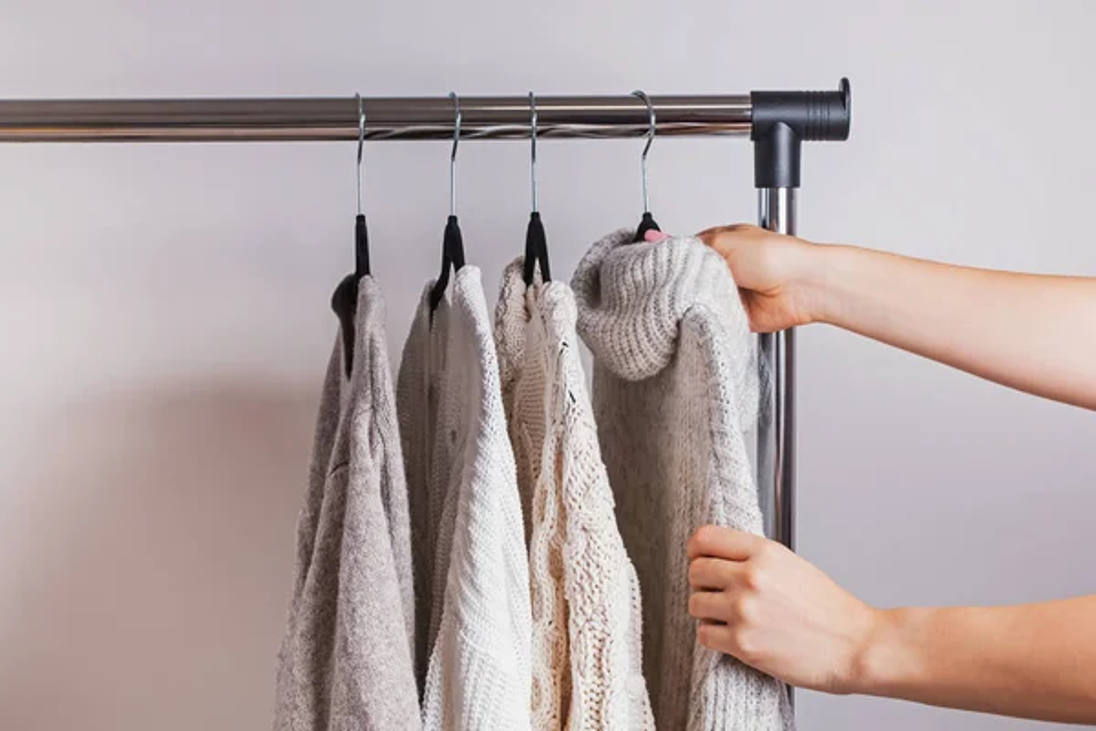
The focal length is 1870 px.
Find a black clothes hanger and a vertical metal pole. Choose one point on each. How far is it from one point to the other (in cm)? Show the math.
Black clothes hanger: at (360, 264), depth ~ 101.1 cm
Vertical metal pole: at (779, 393), depth ~ 108.6 cm
Gap across the image ~ 24.6 cm
Depth gap = 108.6 - 101.1 = 7.5 cm
Straight-line distance = sqrt(gap across the image**2 + depth gap**2) = sqrt(24.6**2 + 7.5**2) = 25.7 cm
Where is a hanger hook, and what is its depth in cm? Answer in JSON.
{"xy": [647, 145], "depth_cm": 105.5}
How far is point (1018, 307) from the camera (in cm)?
109.6
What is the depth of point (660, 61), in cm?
133.3
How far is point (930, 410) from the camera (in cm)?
140.8
